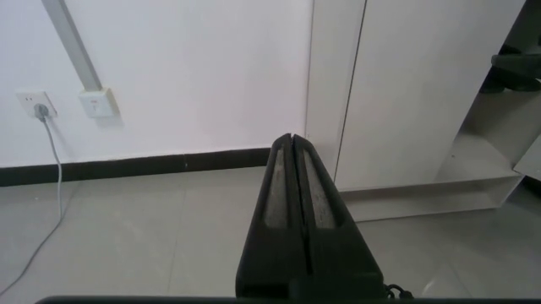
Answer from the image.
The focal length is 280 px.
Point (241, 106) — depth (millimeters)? The depth is 805 mm.
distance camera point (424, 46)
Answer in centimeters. I'd estimate 48.0 cm.
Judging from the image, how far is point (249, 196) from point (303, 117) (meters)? About 0.291 m.
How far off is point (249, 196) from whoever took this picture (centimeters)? It's about 84.7 cm away.
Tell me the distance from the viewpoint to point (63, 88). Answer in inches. About 28.1 in from the camera.
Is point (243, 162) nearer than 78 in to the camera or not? yes
